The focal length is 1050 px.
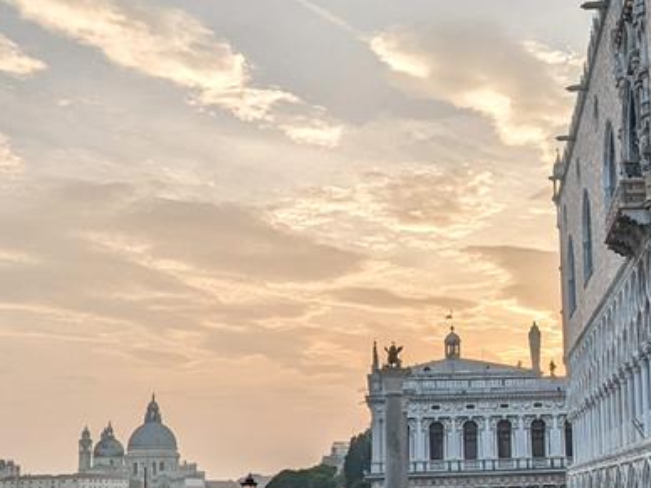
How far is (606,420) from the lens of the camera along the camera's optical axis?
34966 millimetres

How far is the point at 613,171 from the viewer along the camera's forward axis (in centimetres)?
3286

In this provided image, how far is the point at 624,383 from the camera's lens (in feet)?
100

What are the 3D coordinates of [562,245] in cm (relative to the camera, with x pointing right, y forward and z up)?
(1207, 5184, -9)

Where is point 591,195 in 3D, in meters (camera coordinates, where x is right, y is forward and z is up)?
(10.11, 38.73, 1.84)

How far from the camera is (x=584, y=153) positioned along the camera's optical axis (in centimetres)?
4104

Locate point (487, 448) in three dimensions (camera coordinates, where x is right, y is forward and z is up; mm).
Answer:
(12395, 77807, -15498)

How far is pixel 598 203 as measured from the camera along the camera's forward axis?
3644cm

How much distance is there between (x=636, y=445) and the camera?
2693cm

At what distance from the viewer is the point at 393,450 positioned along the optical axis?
5136cm

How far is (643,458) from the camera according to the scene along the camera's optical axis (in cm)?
2597

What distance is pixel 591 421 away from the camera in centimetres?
3962
